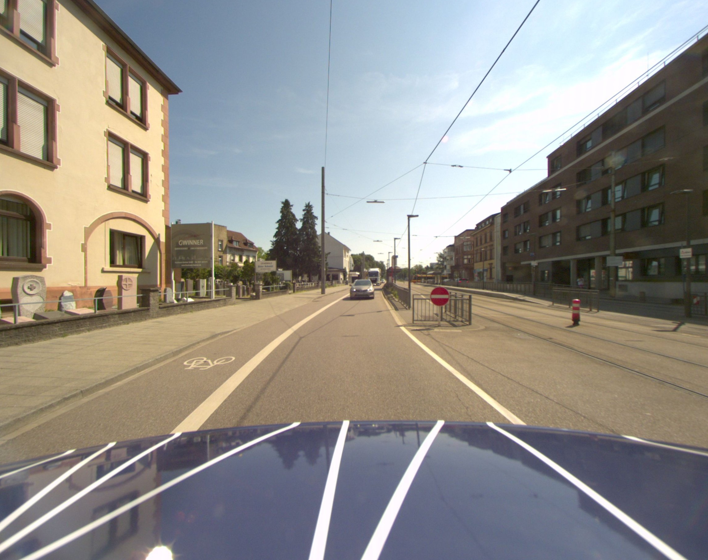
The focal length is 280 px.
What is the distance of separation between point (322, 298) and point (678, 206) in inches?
1056

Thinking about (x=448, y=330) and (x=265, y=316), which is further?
(x=265, y=316)

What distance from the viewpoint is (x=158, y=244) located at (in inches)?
524

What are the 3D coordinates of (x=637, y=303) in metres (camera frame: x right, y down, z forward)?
(18.19, 1.54, 18.57)

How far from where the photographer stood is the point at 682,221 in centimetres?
2053

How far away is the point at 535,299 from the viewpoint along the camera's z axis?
19236 mm

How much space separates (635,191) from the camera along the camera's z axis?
24.3 meters

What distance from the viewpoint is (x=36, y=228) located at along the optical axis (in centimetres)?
838

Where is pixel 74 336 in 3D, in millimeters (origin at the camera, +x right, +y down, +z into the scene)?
(-6885, 1379, 6675)

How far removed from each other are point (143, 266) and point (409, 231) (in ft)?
40.9

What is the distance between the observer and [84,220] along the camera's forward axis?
32.3 ft

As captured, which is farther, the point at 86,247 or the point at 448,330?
the point at 86,247

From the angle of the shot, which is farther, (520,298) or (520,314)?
(520,298)

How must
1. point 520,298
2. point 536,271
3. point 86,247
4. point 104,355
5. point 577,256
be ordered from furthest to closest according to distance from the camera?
1. point 536,271
2. point 577,256
3. point 520,298
4. point 86,247
5. point 104,355

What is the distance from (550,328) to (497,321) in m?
1.69

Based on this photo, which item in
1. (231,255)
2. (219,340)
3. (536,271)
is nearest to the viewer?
(219,340)

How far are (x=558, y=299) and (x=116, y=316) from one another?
905 inches

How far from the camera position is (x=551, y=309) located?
15.2m

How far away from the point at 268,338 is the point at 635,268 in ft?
102

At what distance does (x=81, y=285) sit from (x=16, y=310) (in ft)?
10.3

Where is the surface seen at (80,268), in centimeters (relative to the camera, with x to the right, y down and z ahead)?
(-983, -39, 973)

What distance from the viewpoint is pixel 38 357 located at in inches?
214

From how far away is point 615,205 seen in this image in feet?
73.6
